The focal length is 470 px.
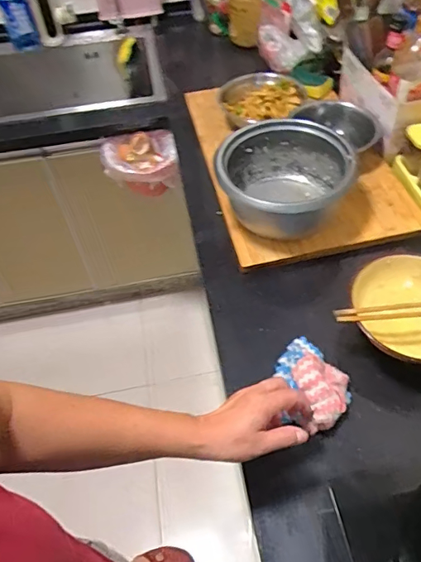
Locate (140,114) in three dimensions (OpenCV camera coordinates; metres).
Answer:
(-0.159, -0.378, 1.054)

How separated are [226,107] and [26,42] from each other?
710 millimetres

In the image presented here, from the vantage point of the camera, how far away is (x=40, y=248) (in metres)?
1.502

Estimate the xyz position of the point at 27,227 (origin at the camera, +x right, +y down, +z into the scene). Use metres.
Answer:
(-0.563, -0.169, 1.473)

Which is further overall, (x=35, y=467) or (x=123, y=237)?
(x=123, y=237)

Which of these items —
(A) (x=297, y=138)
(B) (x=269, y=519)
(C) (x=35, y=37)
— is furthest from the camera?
(C) (x=35, y=37)

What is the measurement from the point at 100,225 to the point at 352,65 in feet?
2.889

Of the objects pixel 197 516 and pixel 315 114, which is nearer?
pixel 315 114

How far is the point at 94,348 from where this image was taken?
1.577 metres

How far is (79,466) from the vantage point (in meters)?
0.472

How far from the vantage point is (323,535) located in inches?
21.82

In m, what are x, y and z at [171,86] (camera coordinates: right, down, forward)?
(-0.119, -0.596, 1.412)

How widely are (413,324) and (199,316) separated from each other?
0.928 meters

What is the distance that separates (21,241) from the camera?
1.489 m

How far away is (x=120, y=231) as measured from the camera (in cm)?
149.9

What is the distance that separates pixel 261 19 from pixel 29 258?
980mm

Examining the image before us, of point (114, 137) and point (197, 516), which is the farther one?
point (197, 516)

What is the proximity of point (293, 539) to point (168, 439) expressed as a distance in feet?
0.669

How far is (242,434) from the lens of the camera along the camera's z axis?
49.5cm

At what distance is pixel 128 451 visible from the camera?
476mm

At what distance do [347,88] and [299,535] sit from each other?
79.1 centimetres

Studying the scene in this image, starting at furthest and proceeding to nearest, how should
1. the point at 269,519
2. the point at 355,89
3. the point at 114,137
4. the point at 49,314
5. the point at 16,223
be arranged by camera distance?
the point at 49,314 → the point at 16,223 → the point at 114,137 → the point at 355,89 → the point at 269,519

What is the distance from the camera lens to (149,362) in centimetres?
153.5
